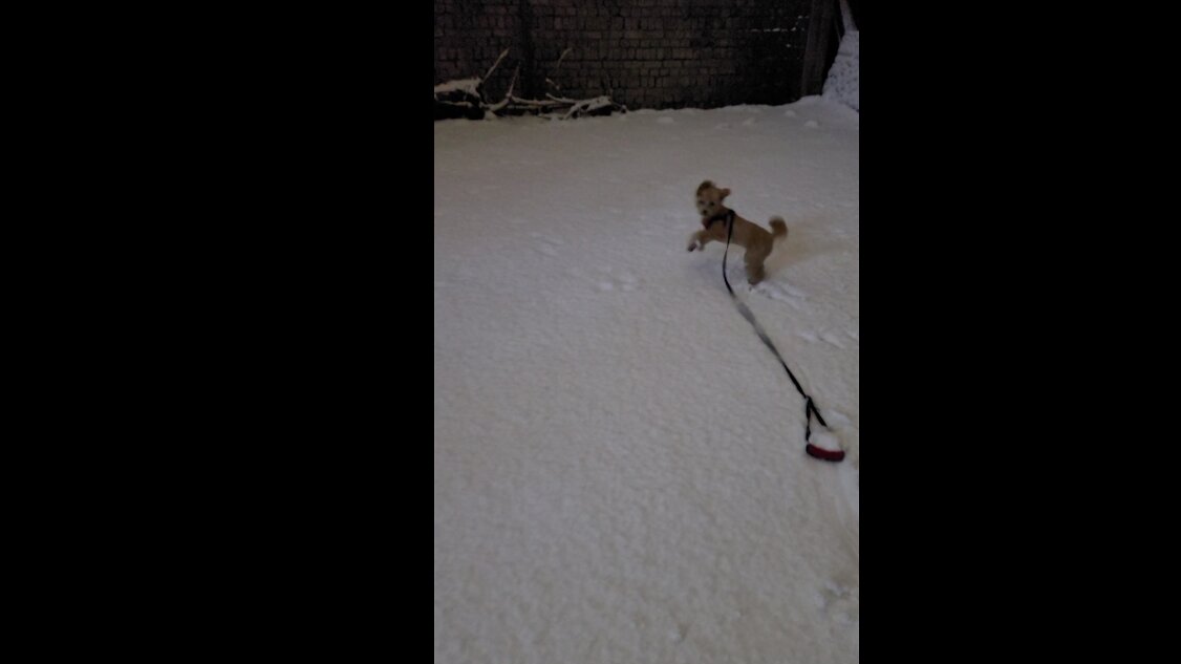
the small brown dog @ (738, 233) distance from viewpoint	4773 mm
